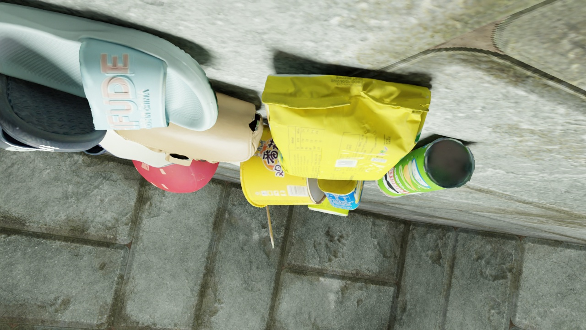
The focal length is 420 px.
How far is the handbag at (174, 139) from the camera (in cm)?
55.4
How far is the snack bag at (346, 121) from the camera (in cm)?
48.2
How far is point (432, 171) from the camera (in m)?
0.627
